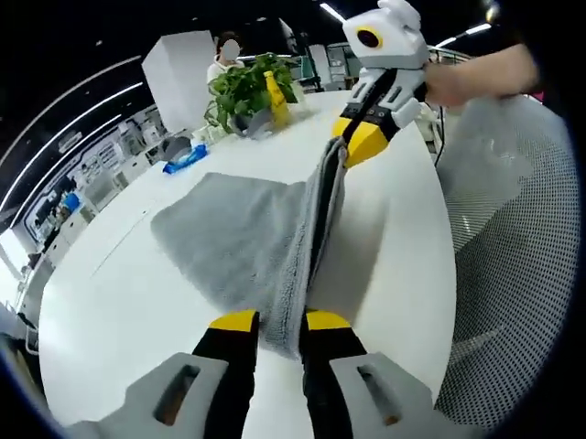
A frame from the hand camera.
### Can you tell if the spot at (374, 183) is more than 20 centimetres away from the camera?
Yes

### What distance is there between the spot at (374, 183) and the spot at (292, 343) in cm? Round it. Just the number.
24

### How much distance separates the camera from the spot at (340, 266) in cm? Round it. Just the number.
18

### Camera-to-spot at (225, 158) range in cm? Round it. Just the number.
50

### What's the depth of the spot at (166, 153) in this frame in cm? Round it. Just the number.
52

